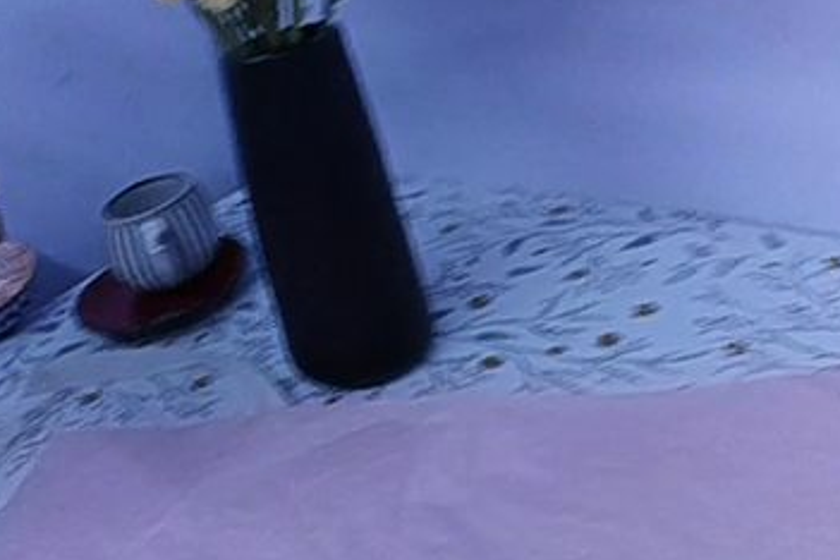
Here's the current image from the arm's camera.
Operator: An arrow in the image starts at the mug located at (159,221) and ends at the black vase. Ignoring vertical movement, which way does it point, right or left?
A. right
B. left
Robot: A.
Operator: If I drag the mug straight away from the black vase, which way does it move in the image, left or right?
A. left
B. right
Robot: A.
